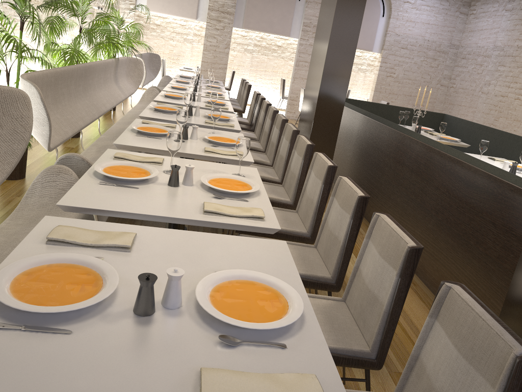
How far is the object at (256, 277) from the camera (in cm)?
133.2
